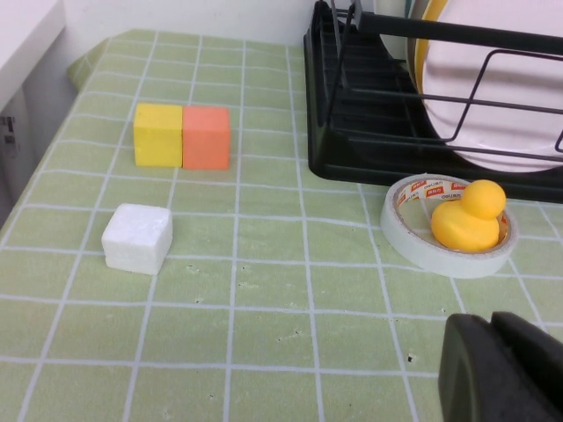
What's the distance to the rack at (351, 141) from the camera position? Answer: roughly 14.9 in
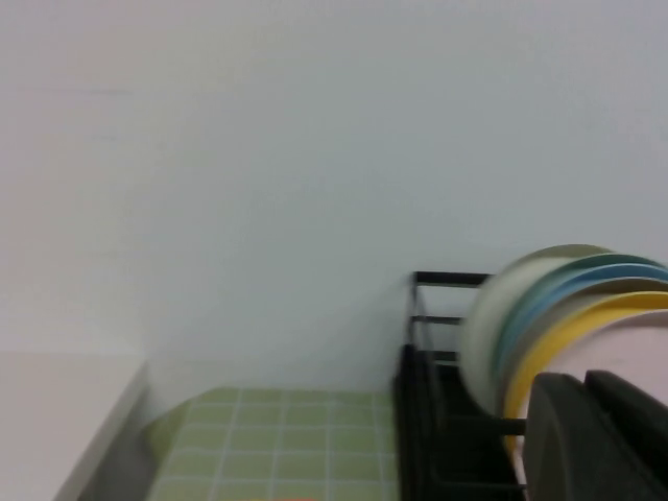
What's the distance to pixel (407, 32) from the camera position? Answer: roughly 21.3 in
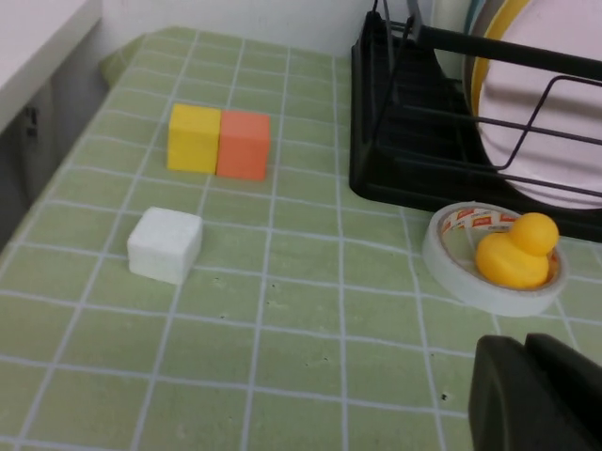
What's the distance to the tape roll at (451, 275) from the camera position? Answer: roughly 13.0 in
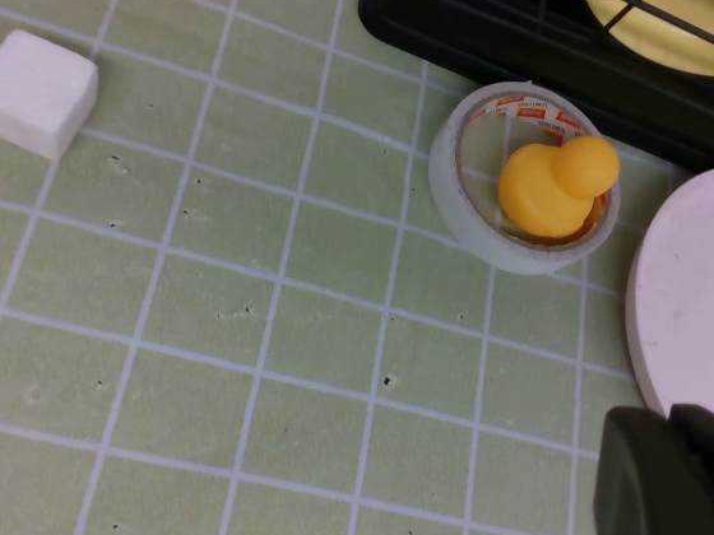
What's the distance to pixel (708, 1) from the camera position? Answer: roughly 13.7 in
